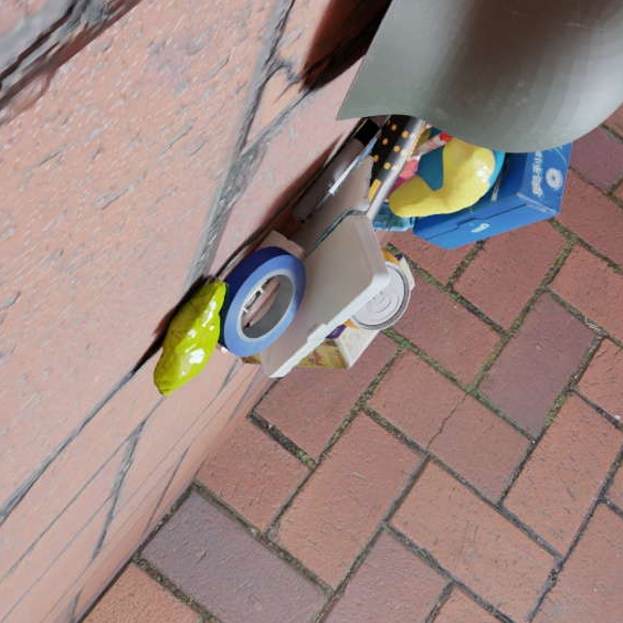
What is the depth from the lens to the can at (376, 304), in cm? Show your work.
Opposite edges: (347, 215), (387, 327)
True size parallel to the image plane ≈ 11.5 cm
Apparent size = √((387 − 347)² + (327 − 215)²) = 119 px
Focal length ≈ 1010 px
Depth = focal length × true size ÷ apparent size = 1010 × 11.5 ÷ 119 = 97.6 cm
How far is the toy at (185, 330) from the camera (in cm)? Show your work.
Opposite edges: (205, 283), (171, 393)
True size parallel to the image plane ≈ 8.7 cm
Apparent size = √((205 − 171)² + (393 − 283)²) = 115 px
Depth = focal length × true size ÷ apparent size = 1010 × 8.7 ÷ 115 = 76.4 cm
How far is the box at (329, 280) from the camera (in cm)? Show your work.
Opposite edges: (370, 158), (268, 377)
True size parallel to the image plane ≈ 21.5 cm
Apparent size = √((370 − 268)² + (377 − 158)²) = 242 px
Depth = focal length × true size ÷ apparent size = 1010 × 21.5 ÷ 242 = 89.7 cm
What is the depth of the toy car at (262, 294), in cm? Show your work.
Opposite edges: (295, 243), (224, 349)
True size parallel to the image plane ≈ 10.9 cm
Apparent size = √((295 − 224)² + (349 − 243)²) = 128 px
Depth = focal length × true size ÷ apparent size = 1010 × 10.9 ÷ 128 = 86.0 cm
